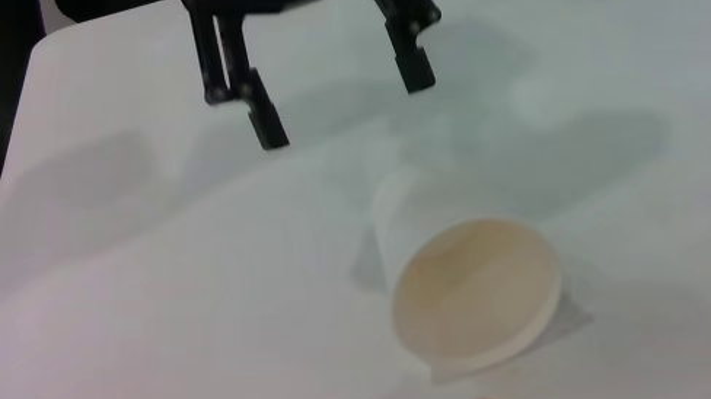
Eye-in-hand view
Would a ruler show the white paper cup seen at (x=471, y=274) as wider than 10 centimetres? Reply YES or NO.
NO.

